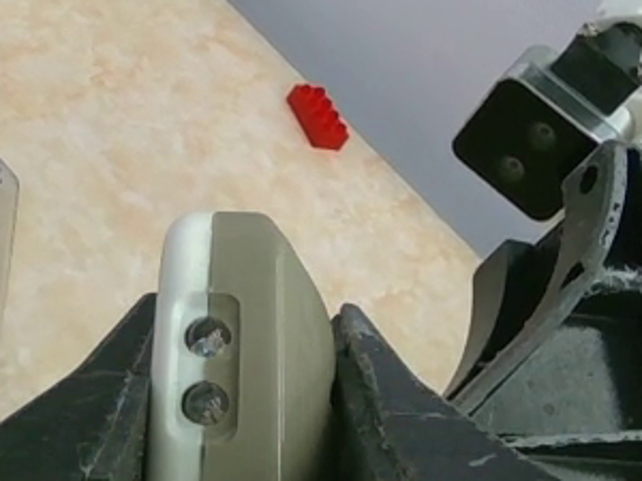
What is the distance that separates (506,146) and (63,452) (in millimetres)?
230

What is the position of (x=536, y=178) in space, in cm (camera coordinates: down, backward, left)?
(-2.0, -29.3, -6.6)

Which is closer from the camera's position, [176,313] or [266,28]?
[176,313]

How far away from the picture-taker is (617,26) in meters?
0.28

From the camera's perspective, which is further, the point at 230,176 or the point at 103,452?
the point at 230,176

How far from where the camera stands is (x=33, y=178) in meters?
0.61

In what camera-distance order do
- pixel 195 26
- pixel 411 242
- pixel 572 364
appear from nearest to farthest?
pixel 572 364
pixel 411 242
pixel 195 26

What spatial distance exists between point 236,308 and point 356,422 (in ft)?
0.06

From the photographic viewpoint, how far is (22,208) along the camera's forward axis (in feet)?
1.92

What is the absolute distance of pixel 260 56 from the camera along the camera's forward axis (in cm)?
88.5

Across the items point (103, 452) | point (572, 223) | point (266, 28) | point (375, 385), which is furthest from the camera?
point (266, 28)

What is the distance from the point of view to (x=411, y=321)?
0.73 metres

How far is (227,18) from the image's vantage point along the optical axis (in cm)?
90.4

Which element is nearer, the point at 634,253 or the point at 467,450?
the point at 467,450

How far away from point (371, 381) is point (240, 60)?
77.8 centimetres

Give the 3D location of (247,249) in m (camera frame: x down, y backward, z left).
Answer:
(0.001, -0.110, 0.009)

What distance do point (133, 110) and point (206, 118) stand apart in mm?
69

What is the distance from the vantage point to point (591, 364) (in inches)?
8.20

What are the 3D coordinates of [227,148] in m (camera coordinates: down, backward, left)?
(-0.075, -0.751, 0.077)

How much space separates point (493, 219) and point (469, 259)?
0.06 m

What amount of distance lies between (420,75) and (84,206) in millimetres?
406

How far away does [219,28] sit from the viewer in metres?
0.88

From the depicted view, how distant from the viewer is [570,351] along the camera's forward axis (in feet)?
0.68
